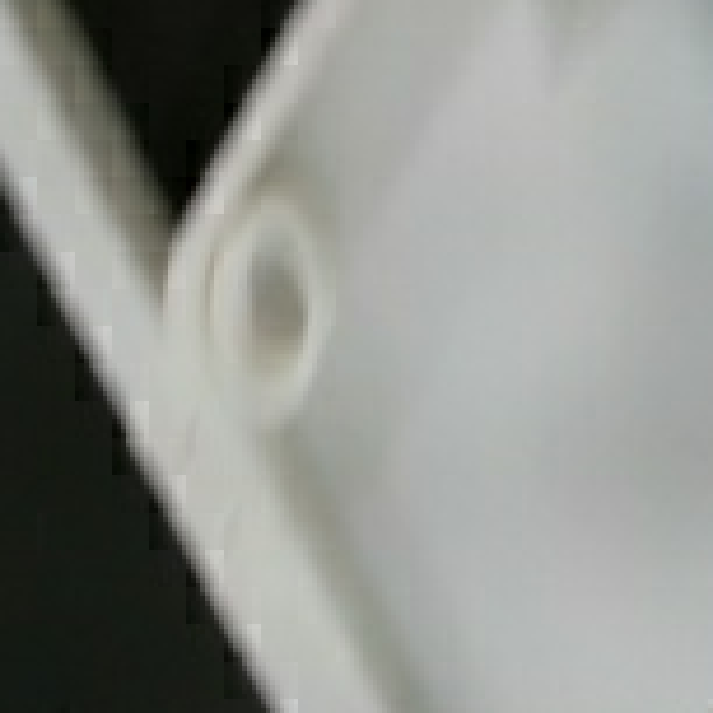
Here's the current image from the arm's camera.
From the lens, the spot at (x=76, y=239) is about 8 inches away.
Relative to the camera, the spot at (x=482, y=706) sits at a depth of 10 inches.
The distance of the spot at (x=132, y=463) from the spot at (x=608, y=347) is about 6 inches.
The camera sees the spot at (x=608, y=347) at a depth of 9 inches.
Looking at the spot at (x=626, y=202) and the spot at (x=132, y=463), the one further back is the spot at (x=132, y=463).
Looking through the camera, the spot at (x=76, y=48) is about 9 inches away.
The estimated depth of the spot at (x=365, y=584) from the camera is 9 inches.
